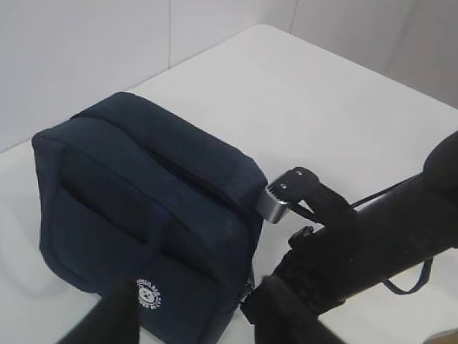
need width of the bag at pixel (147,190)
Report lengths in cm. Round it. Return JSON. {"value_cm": 22}
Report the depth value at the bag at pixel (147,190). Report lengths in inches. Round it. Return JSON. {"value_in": 13}
